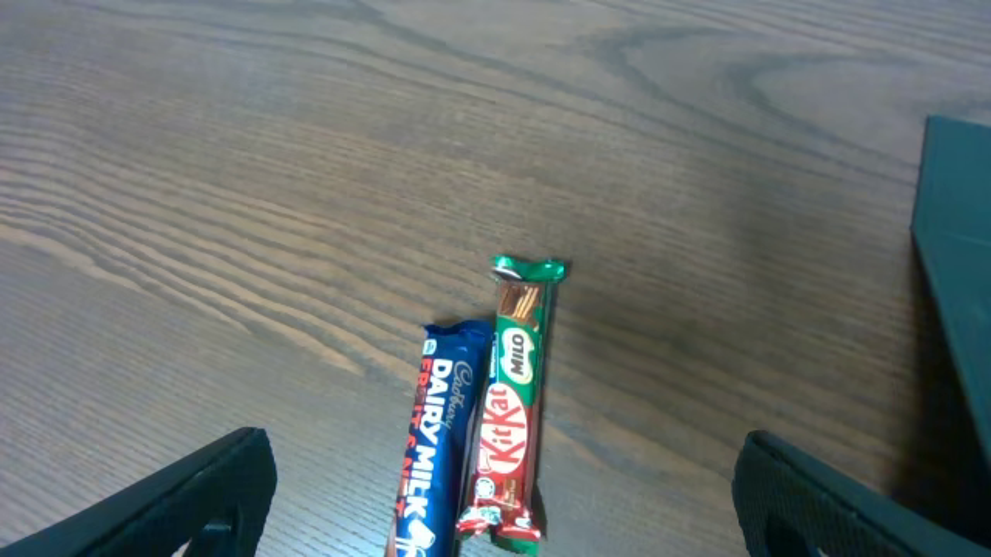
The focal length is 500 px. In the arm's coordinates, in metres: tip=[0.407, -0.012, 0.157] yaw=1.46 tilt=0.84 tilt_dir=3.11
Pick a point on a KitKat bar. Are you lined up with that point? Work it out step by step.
KitKat bar: pixel (497, 512)
Spot straight below the gripper: (524, 470)
Offset right in the picture ≈ -0.012 m
Offset up in the picture ≈ -0.018 m
Picture right, in the arm's axes = (cos(yaw), sin(yaw)) = (cos(1.46), sin(1.46)) = (0.111, 0.994)
Picture up, in the arm's axes = (-sin(yaw), cos(yaw)) = (-0.994, 0.111)
Move = offset right × picture right + offset up × picture up = -0.012 × (0.111, 0.994) + (-0.018) × (-0.994, 0.111) = (0.017, -0.014) m
Target = tip + move = (0.407, -0.012) + (0.017, -0.014) = (0.424, -0.026) m
Distance to move = √(0.017² + (-0.014)²) = 0.022 m
Lined up (within 0.02 m)? 0.022 ≥ 0.02, so no
